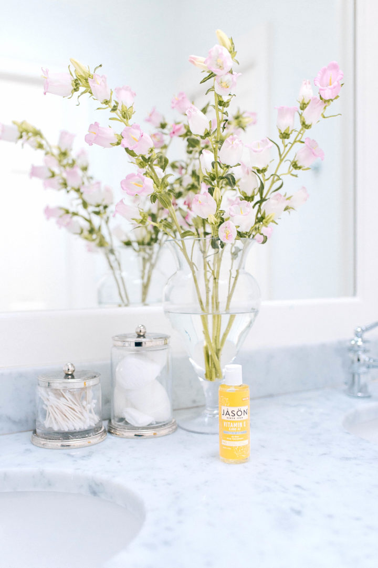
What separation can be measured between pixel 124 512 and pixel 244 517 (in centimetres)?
16

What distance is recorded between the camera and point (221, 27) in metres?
1.19

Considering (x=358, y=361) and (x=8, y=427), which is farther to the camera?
(x=358, y=361)

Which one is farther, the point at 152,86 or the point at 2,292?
the point at 152,86

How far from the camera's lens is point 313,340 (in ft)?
3.65

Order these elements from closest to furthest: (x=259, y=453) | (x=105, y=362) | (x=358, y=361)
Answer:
(x=259, y=453), (x=105, y=362), (x=358, y=361)

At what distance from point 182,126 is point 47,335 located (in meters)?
0.41

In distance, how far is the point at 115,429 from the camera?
77cm

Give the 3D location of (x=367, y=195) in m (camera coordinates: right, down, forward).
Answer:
(0.44, -0.22, 1.23)

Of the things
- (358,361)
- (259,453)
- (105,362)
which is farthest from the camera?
(358,361)

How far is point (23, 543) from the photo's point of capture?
618 millimetres

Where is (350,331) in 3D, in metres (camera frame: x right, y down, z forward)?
(0.38, 0.11, 1.18)

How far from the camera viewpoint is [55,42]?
100 centimetres

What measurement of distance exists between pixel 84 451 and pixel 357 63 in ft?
3.59

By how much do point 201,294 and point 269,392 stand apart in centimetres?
36

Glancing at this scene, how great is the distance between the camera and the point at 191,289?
77 centimetres

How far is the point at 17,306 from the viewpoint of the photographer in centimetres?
90

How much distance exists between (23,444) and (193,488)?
296mm

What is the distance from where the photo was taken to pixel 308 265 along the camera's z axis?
1.27 m

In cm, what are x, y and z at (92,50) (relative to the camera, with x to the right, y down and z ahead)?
(-20, -49, 105)

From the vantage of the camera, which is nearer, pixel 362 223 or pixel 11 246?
pixel 11 246

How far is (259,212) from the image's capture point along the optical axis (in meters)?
0.77

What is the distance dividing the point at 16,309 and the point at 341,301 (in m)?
0.72
